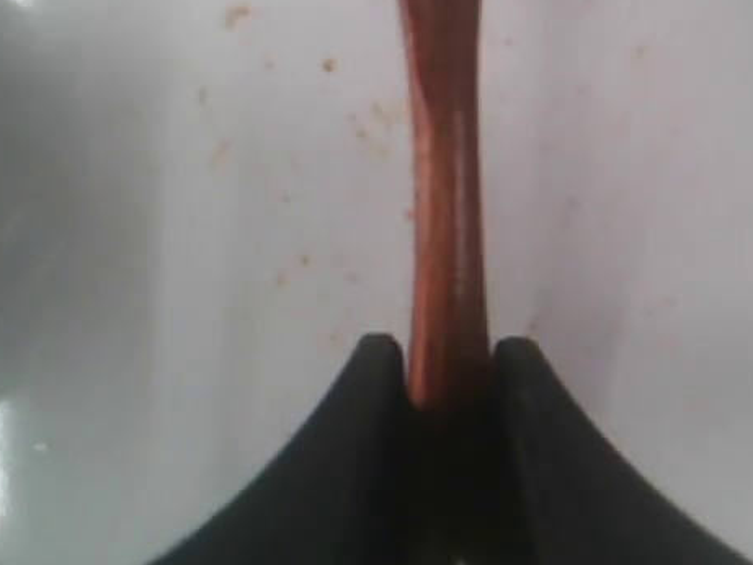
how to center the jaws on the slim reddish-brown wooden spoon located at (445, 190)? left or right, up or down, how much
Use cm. 0.0 cm right; 4.0 cm up
